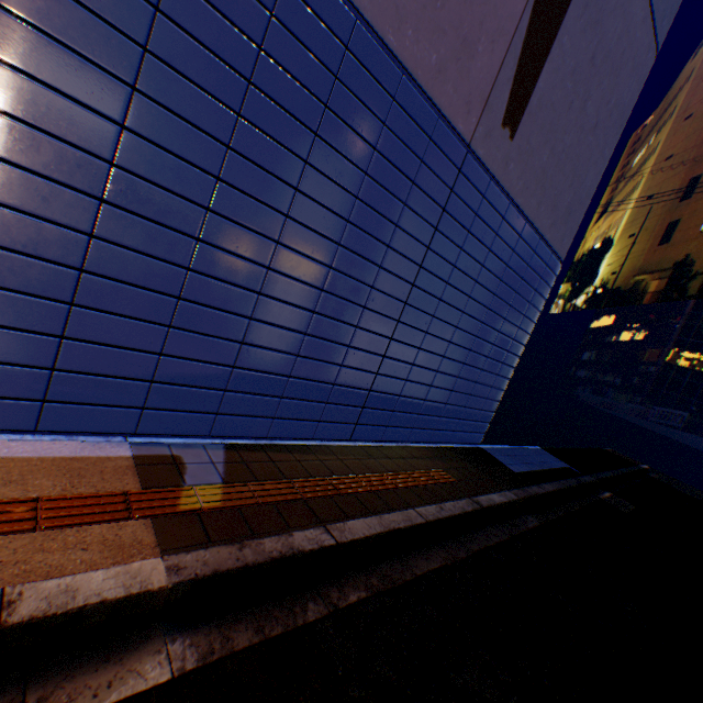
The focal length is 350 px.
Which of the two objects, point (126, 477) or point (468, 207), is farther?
point (468, 207)

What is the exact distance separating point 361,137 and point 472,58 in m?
2.02

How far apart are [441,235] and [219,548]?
458cm

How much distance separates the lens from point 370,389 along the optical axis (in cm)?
525

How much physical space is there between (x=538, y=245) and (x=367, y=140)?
182 inches

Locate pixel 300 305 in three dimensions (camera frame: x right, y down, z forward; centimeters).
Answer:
(-58, -52, 402)

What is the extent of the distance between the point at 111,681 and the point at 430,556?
2.86m

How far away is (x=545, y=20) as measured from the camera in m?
4.92

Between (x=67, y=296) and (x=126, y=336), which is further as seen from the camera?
(x=126, y=336)

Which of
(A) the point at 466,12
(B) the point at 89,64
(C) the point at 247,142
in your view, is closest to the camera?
(B) the point at 89,64

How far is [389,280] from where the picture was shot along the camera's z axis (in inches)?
186

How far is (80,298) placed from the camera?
277 centimetres

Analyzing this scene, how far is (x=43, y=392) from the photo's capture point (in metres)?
2.82

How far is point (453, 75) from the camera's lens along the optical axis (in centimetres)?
427

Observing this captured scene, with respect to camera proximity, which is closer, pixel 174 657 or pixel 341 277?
pixel 174 657

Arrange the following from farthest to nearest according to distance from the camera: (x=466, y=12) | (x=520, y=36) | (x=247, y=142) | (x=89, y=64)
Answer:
(x=520, y=36) → (x=466, y=12) → (x=247, y=142) → (x=89, y=64)

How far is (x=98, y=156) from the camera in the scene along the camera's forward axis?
2.55m

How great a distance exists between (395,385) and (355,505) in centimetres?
227

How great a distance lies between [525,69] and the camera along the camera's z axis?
5.01 meters

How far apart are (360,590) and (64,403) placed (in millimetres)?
2908

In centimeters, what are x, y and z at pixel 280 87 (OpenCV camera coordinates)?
(-63, -235, 313)

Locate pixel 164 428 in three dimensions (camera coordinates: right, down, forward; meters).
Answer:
(-1.88, 0.78, 3.53)

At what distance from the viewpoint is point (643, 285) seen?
29.0 m
